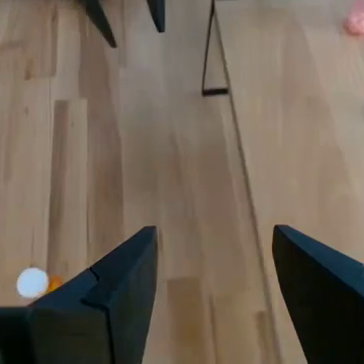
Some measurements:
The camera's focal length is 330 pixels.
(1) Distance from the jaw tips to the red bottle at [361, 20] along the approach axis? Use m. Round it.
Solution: 0.23 m
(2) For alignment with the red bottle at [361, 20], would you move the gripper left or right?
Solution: Right
